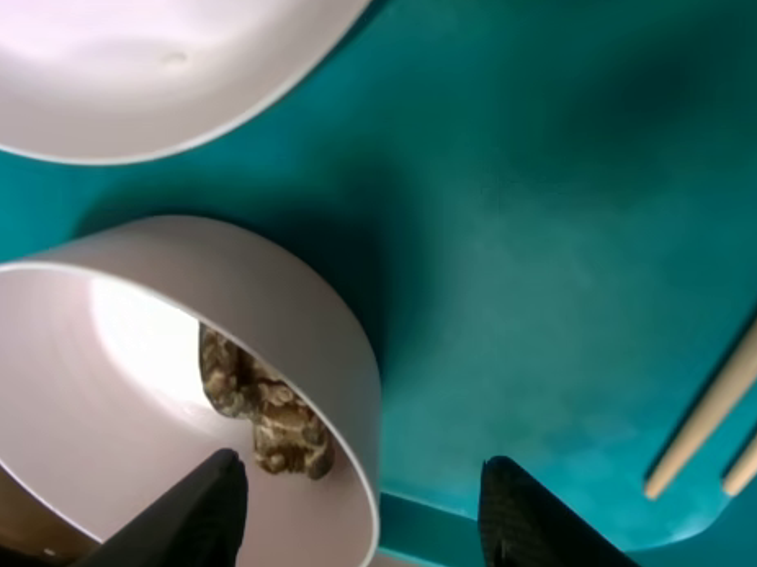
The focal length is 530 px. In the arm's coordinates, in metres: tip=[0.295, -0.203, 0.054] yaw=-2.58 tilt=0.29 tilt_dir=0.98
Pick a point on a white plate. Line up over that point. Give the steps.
White plate: at (89, 79)
Spot straight below the gripper: (416, 313)
Offset right in the picture: about -0.079 m
Offset up in the picture: about 0.055 m
Picture right, in the arm's axes = (cos(yaw), sin(yaw)) = (cos(-2.58), sin(-2.58)) = (-0.846, -0.533)
Picture up, in the arm's axes = (-sin(yaw), cos(yaw)) = (0.533, -0.846)
Move = offset right * picture right + offset up * picture up = -0.079 * (-0.846, -0.533) + 0.055 * (0.533, -0.846) = (0.096, -0.004) m
Goal = tip + move = (0.295, -0.203) + (0.096, -0.004) = (0.391, -0.207) m
Distance to move = sqrt(0.096^2 + (-0.004)^2) = 0.096 m
Lined up before the move (within 0.02 m)? 0.096 >= 0.02, so no
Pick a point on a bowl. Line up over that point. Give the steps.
Bowl: at (66, 330)
Spot straight below the gripper: (416, 313)
Offset right in the picture: about -0.102 m
Offset up in the picture: about -0.016 m
Picture right, in the arm's axes = (cos(yaw), sin(yaw)) = (cos(-2.58), sin(-2.58)) = (-0.846, -0.533)
Picture up, in the arm's axes = (-sin(yaw), cos(yaw)) = (0.533, -0.846)
Move = offset right * picture right + offset up * picture up = -0.102 * (-0.846, -0.533) + (-0.016) * (0.533, -0.846) = (0.078, 0.068) m
Goal = tip + move = (0.295, -0.203) + (0.078, 0.068) = (0.373, -0.135) m
Distance to move = sqrt(0.078^2 + 0.068^2) = 0.103 m
Lined up before the move (within 0.02 m)? 0.103 >= 0.02, so no
